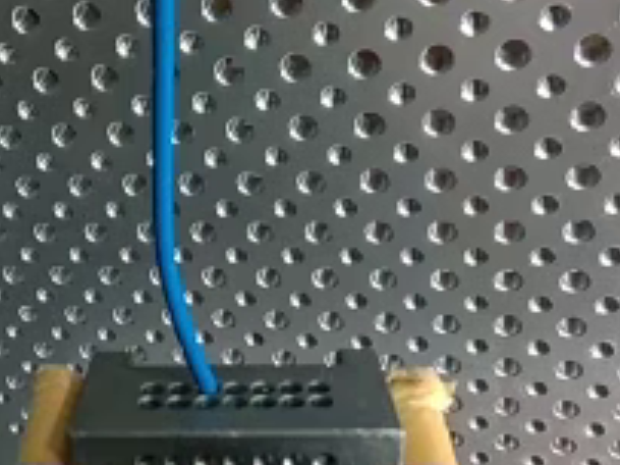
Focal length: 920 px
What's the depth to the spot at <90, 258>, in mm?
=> 327 mm from the camera.
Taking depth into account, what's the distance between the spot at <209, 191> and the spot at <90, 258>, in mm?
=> Estimated: 58 mm.
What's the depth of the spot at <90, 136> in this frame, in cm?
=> About 29.4 cm from the camera.
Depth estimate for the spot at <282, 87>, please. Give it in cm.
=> Close to 27.3 cm.
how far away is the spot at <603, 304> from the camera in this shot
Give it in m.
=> Somewhere near 0.308 m.
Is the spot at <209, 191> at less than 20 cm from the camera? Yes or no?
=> no
